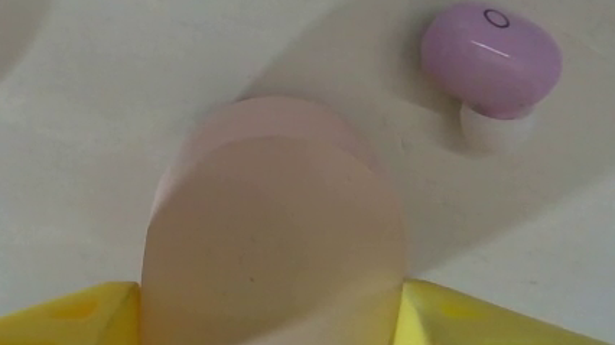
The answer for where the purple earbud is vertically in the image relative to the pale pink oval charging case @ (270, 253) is up.
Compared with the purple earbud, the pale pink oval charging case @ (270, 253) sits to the left in the photo.
